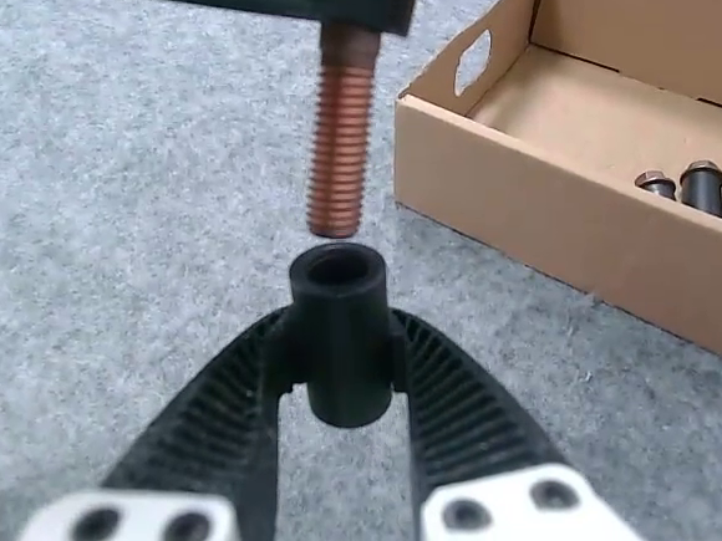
**Question:** What does the copper-coloured bolt @ (x=351, y=49) measure lengthwise?
a) 7 cm
b) 1 cm
c) 4 cm
d) 2 cm
**Answer:** c

**Question:** Need depth of the copper-coloured bolt @ (x=351, y=49) from the camera.
a) 13 cm
b) 9 cm
**Answer:** b

